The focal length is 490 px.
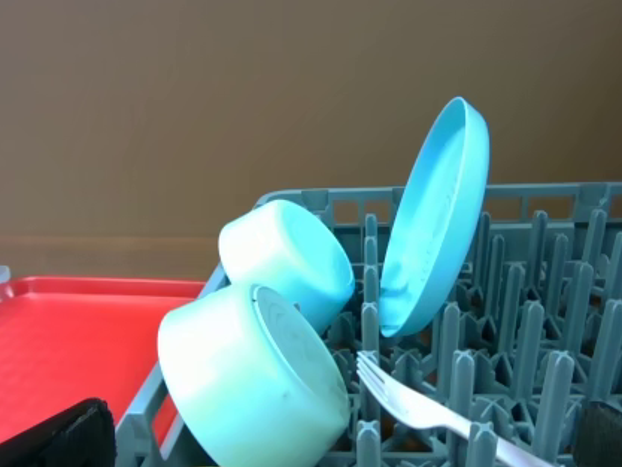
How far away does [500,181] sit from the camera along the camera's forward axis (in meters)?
0.572

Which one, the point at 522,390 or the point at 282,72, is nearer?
the point at 522,390

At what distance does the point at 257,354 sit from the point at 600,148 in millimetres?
499

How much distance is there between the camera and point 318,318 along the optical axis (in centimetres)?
36.3

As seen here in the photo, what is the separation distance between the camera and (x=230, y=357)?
0.225m

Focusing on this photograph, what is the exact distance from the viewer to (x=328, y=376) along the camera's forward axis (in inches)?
10.77

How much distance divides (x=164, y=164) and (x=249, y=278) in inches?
13.97

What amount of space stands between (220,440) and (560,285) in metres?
0.340

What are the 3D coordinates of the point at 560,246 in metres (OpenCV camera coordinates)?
(0.231, 0.012, 0.432)

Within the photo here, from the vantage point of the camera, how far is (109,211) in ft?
2.268

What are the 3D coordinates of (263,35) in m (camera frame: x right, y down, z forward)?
(-0.053, -0.225, 0.559)

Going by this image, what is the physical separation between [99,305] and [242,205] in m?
0.217

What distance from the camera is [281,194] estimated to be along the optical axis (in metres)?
0.505

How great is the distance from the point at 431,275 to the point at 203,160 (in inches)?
16.59

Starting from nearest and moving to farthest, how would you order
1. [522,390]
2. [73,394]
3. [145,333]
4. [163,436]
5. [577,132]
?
1. [163,436]
2. [522,390]
3. [73,394]
4. [145,333]
5. [577,132]

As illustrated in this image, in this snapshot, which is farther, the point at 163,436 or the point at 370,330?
the point at 370,330

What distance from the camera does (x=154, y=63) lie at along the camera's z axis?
59.6 centimetres

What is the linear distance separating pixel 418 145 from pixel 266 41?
0.698 feet

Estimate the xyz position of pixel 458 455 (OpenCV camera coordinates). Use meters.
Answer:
(0.091, 0.137, 0.287)

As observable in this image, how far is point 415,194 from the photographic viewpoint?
43.4 cm

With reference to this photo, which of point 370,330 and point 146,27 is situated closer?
point 370,330

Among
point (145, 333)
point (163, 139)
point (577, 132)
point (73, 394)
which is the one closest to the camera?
point (73, 394)

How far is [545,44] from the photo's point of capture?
1.658 feet
